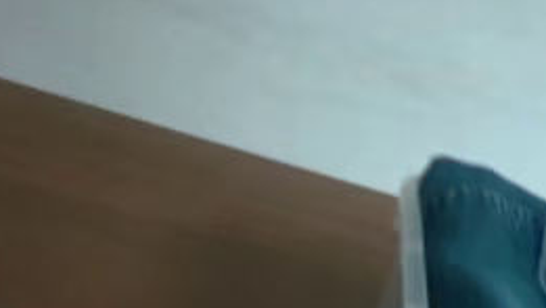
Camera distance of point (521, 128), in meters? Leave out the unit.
0.642

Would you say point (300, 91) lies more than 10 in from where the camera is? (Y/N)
Y.

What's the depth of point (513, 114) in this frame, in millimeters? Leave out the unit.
636

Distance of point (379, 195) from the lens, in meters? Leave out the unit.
0.672

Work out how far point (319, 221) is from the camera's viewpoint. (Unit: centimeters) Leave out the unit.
60.1

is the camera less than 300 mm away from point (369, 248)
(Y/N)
N.

